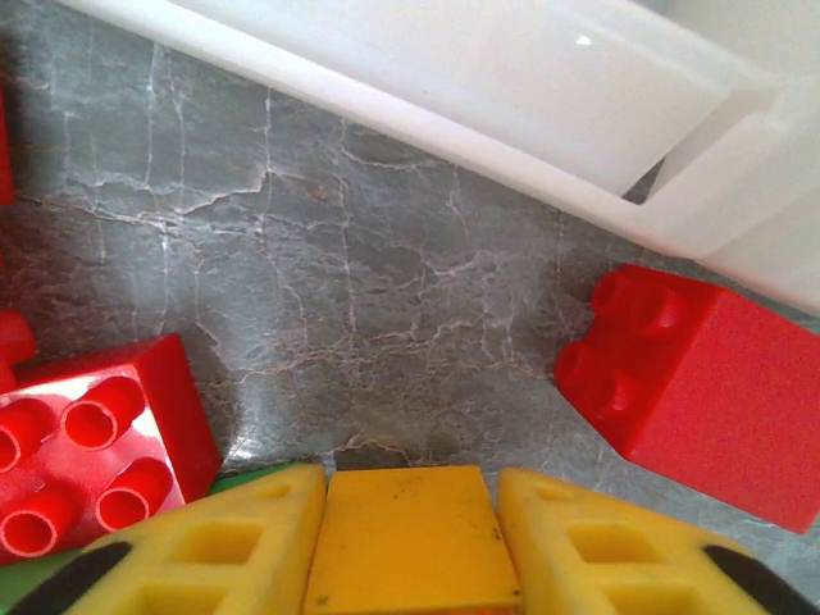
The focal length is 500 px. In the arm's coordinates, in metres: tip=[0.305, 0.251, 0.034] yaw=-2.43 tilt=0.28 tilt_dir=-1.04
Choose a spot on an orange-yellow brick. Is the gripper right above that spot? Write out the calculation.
Orange-yellow brick: at (408, 514)
Spot straight below the gripper: (417, 491)
Offset right in the picture ≈ -0.003 m
Offset up in the picture ≈ -0.002 m
Picture right, in the arm's axes = (cos(yaw), sin(yaw)) = (cos(-2.43), sin(-2.43)) = (-0.757, -0.653)
Picture up, in the arm's axes = (-sin(yaw), cos(yaw)) = (0.653, -0.757)
Move = offset right × picture right + offset up × picture up = -0.003 × (-0.757, -0.653) + (-0.002) × (0.653, -0.757) = (0.001, 0.003) m
Goal = tip + move = (0.305, 0.251) + (0.001, 0.003) = (0.306, 0.254) m
Length of the move = √(0.001² + 0.003²) = 0.003 m
Lined up (within 0.02 m)? 0.003 < 0.02, so yes
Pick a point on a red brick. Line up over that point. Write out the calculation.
Red brick: at (711, 399)
Spot straight below the gripper: (417, 491)
Offset right in the picture ≈ 0.047 m
Offset up in the picture ≈ 0.022 m
Picture right, in the arm's axes = (cos(yaw), sin(yaw)) = (cos(-2.43), sin(-2.43)) = (-0.757, -0.653)
Picture up, in the arm's axes = (-sin(yaw), cos(yaw)) = (0.653, -0.757)
Move = offset right × picture right + offset up × picture up = 0.047 × (-0.757, -0.653) + 0.022 × (0.653, -0.757) = (-0.021, -0.047) m
Goal = tip + move = (0.305, 0.251) + (-0.021, -0.047) = (0.284, 0.204) m
Length of the move = √((-0.021)² + (-0.047)²) = 0.051 m
Lined up to begin with (within 0.02 m)? 0.051 ≥ 0.02, so no
